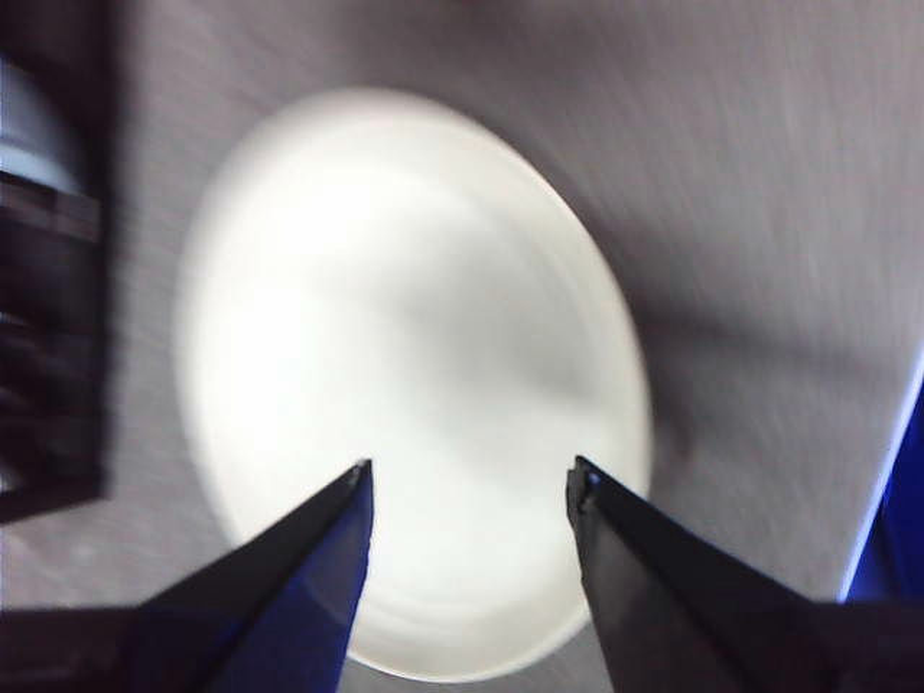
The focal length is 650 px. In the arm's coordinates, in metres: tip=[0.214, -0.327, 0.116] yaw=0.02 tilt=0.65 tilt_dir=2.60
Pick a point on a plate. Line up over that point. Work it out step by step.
Plate: at (399, 302)
Going straight down, the gripper lands at: (639, 437)
Offset right in the picture: about -0.091 m
Offset up in the picture: about 0.043 m
Picture right, in the arm's axes = (cos(yaw), sin(yaw)) = (cos(0.02), sin(0.02)) = (1.000, 0.020)
Picture up, in the arm's axes = (-sin(yaw), cos(yaw)) = (-0.020, 1.000)
Move = offset right * picture right + offset up * picture up = -0.091 * (1.000, 0.020) + 0.043 * (-0.020, 1.000) = (-0.092, 0.041) m
Target = tip + move = (0.214, -0.327) + (-0.092, 0.041) = (0.122, -0.286) m
Length of the move = sqrt((-0.092)^2 + 0.041^2) = 0.101 m
Lined up already (within 0.02 m)? 0.101 >= 0.02, so no
